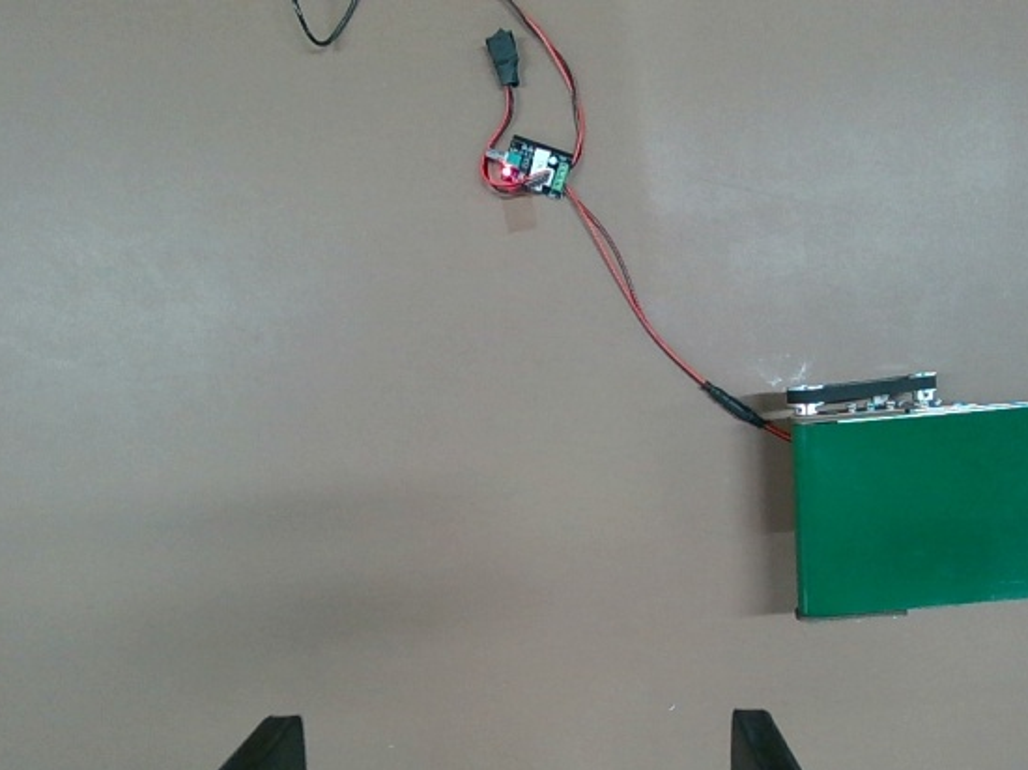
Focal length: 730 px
Do you know how wide the small circuit board located at [531, 163] is?
A. 2 centimetres
B. 3 centimetres
C. 6 centimetres
D. 1 centimetre
B.
length the small circuit board located at [531, 163] please
A. 2 centimetres
B. 1 centimetre
C. 5 centimetres
D. 3 centimetres
C.
Say the depth of the small circuit board located at [531, 163].
A. 108 centimetres
B. 55 centimetres
C. 29 centimetres
B.
